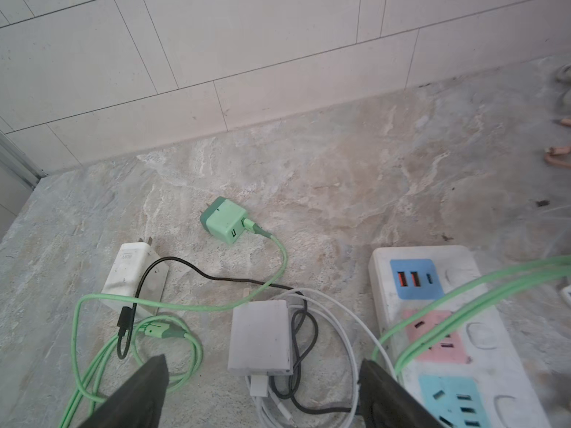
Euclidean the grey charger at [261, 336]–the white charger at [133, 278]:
5.1 in
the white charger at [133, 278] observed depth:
8.4 in
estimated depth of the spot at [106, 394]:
8.0 in
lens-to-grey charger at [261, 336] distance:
7.6 in
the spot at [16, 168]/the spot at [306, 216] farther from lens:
the spot at [16, 168]
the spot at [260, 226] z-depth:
11.2 in
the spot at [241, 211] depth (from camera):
11.3 in
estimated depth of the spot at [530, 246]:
10.1 in
